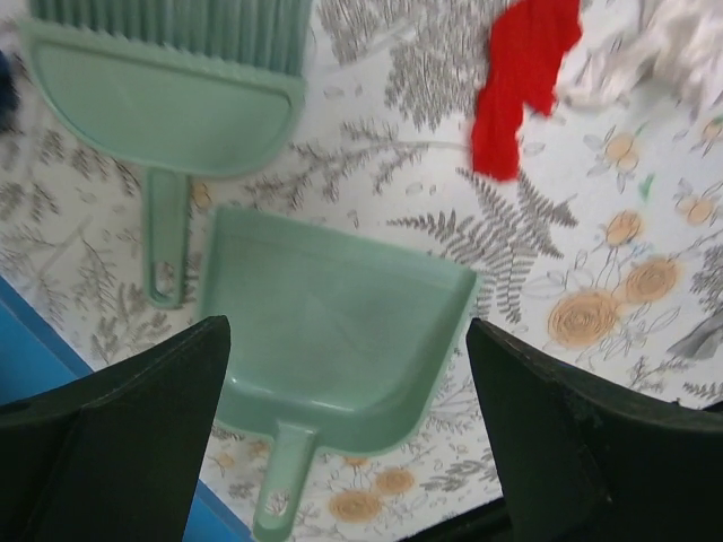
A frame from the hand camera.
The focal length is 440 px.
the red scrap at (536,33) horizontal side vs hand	Right.
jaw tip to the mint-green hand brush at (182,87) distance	138 mm.
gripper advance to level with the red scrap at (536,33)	119 mm.
